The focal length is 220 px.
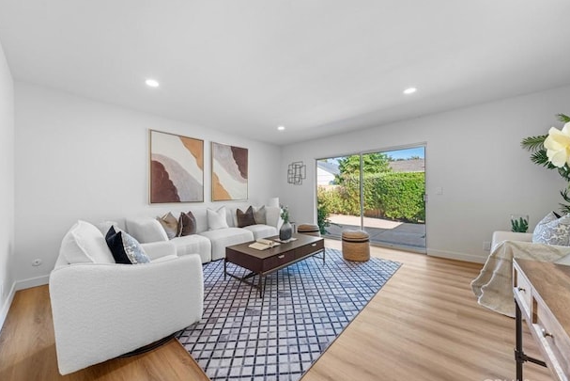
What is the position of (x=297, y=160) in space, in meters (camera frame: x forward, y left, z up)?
(5.59, -0.30, 0.76)

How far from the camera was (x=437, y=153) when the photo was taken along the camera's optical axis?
368 centimetres

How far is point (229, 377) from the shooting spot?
51.0 inches

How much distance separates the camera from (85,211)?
2830 mm

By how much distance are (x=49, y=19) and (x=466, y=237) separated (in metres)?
5.25

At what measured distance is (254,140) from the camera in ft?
17.2

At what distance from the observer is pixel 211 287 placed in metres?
2.46

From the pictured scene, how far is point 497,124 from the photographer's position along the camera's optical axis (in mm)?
3195

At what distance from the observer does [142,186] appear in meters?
3.36

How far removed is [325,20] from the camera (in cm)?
163

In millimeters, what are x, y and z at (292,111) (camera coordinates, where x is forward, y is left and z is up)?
(3453, -114, 1233)

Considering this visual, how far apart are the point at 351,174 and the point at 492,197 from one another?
2.22 metres

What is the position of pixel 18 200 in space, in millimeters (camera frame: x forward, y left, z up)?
(2376, 2976, -116)

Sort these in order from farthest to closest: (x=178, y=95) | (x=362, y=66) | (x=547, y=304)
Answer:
1. (x=178, y=95)
2. (x=362, y=66)
3. (x=547, y=304)

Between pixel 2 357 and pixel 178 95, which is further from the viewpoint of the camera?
pixel 178 95

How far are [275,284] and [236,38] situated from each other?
2.47m

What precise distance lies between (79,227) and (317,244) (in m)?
2.50

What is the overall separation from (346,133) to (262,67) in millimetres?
2967

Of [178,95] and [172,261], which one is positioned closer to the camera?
[172,261]

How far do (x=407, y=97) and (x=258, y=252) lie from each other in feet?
9.12

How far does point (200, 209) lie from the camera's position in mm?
4026

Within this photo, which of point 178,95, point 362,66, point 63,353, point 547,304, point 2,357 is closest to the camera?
point 547,304
